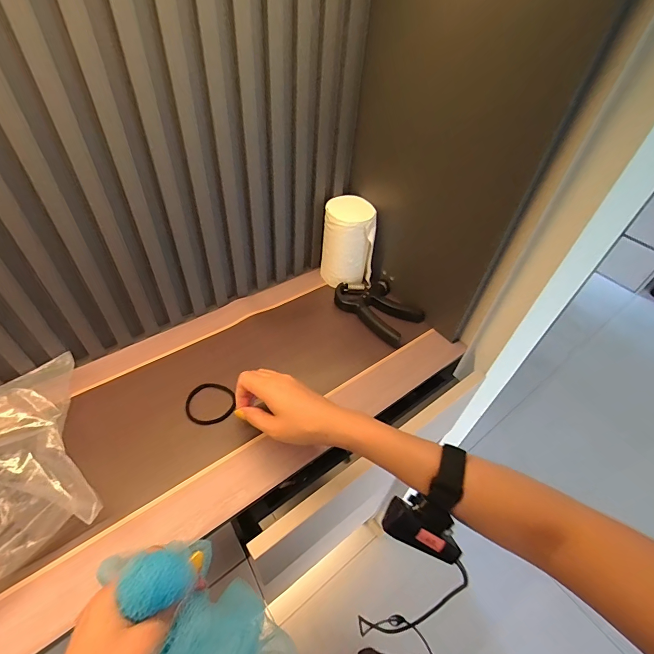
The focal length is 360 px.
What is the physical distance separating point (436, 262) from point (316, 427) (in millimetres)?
344

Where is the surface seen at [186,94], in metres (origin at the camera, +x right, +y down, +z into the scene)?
(-0.145, -0.238, 0.373)

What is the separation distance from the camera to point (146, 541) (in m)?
0.364

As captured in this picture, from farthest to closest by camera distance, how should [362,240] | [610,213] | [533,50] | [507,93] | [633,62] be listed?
1. [610,213]
2. [362,240]
3. [507,93]
4. [533,50]
5. [633,62]

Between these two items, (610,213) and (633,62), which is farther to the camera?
(610,213)

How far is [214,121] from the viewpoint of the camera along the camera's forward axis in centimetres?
40.6

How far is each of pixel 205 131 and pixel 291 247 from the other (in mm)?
231

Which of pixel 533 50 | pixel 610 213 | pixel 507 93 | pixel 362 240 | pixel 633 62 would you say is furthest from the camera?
pixel 610 213

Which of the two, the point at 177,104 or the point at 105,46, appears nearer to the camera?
the point at 105,46

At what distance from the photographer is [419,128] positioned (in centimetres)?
49.7

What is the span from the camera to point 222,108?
15.89 inches

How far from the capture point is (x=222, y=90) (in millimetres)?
392

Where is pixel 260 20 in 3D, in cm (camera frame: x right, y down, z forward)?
(-6.8, -31.2, 37.1)

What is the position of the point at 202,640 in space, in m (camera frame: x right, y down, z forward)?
(-0.086, 0.216, 0.250)

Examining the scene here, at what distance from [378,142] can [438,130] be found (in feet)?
0.340

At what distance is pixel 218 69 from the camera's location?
1.239 feet

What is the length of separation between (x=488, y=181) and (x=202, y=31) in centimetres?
34.6

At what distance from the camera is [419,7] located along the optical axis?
41.2cm

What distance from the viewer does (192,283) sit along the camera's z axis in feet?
1.731

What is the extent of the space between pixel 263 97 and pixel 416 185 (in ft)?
0.804

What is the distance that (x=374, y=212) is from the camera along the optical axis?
568 millimetres

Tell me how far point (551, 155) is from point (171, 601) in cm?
50.2

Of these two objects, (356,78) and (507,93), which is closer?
(507,93)
